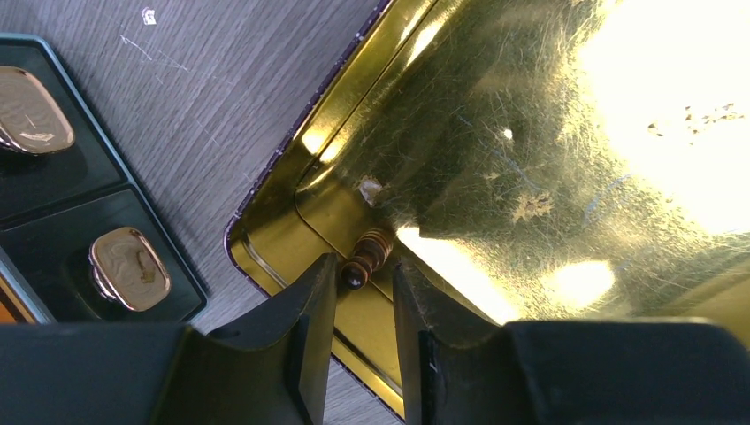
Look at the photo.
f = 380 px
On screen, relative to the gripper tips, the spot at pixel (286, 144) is higher.
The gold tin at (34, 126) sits 16.2 cm from the camera.
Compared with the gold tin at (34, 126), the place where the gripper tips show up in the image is lower.
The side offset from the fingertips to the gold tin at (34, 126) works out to 14.0 cm to the left.
